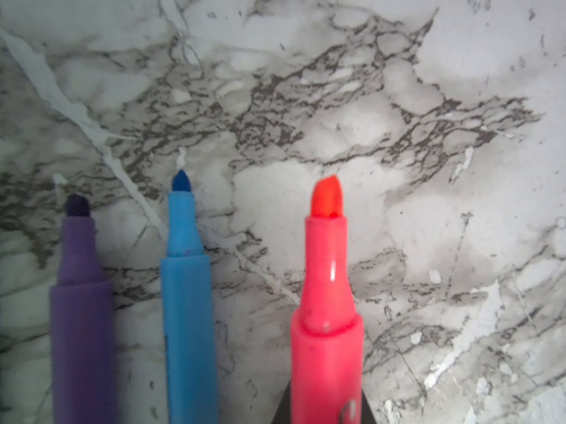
**From where the fingers are now, what move reaches the uncapped red pen at (325, 327)? Give all three directions. I need it in mm. Count right and up and forward as positive.**
[+1, +52, -25]

